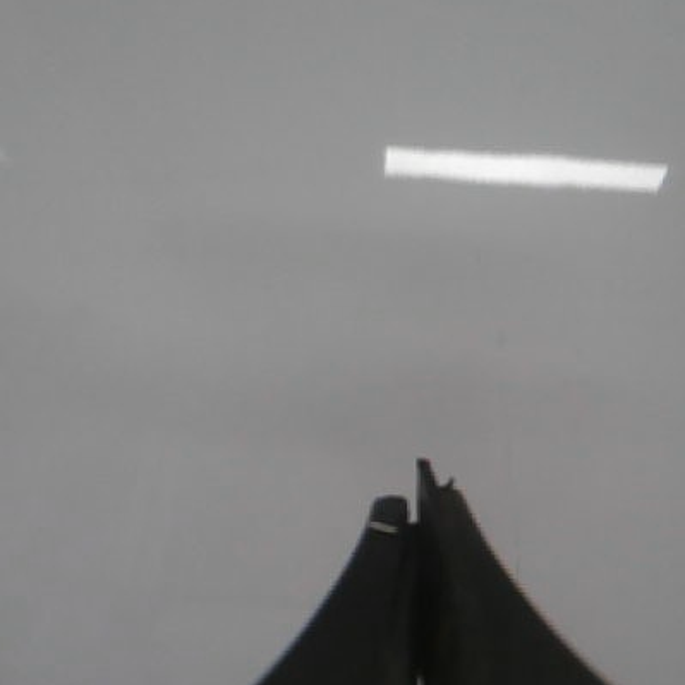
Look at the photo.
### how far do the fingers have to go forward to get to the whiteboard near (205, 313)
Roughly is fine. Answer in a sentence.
For the fingertips to be even with the whiteboard near (205, 313), the arm must advance 27 cm.

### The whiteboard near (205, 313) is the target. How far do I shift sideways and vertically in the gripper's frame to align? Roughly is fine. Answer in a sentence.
It's 10 cm to the left and 6 cm down in the gripper's frame.

